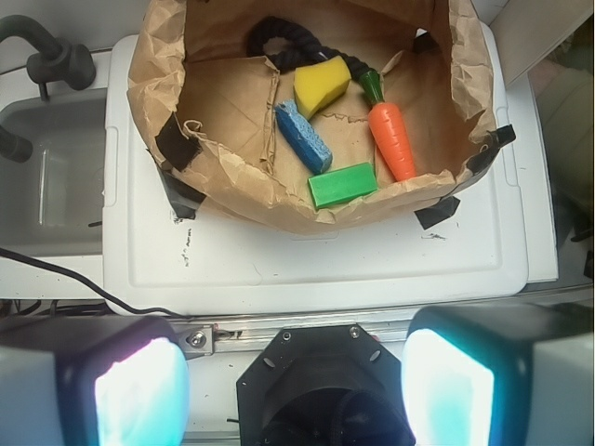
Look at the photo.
Along the camera's viewing axis, the green block is 28.3cm out.
Lengthwise, the blue sponge strip comes in at around 7.2cm.
The longest visible dimension of the yellow sponge wedge is 5.3cm.
The real width of the yellow sponge wedge is roughly 3.7cm.
